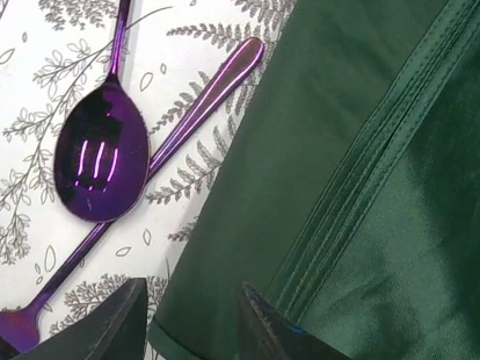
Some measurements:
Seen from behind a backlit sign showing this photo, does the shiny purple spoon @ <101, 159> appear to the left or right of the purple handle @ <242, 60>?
Right.

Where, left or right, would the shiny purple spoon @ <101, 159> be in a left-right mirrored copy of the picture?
Right.

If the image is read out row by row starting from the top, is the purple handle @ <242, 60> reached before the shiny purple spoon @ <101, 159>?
Yes.

